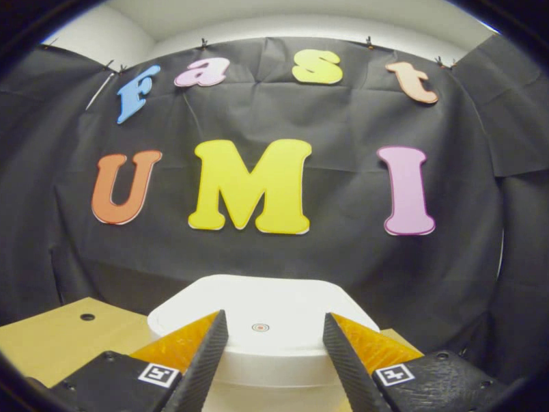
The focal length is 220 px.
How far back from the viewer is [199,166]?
24.78 inches

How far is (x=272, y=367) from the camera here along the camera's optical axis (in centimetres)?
11.6

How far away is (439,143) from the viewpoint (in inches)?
21.36

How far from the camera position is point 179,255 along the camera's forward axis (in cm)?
58.5

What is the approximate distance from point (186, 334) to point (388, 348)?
0.118 meters

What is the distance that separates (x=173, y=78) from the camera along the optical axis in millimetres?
713

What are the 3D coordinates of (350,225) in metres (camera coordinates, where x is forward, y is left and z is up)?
(0.558, -0.203, -0.055)

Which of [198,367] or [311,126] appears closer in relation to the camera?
[198,367]

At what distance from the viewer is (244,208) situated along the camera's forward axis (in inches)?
23.54

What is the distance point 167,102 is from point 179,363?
902 mm

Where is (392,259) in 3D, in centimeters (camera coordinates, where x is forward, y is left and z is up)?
(52.7, -32.7, -15.9)

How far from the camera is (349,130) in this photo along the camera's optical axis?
620 mm

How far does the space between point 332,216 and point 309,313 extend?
0.413 meters

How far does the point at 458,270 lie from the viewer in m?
0.493

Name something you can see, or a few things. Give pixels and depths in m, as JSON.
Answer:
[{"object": "garbage bin", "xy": [274, 378], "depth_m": 0.114}]

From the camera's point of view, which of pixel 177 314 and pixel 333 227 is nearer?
pixel 177 314

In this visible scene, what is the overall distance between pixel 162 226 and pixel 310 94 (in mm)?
680

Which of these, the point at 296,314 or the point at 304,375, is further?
the point at 296,314
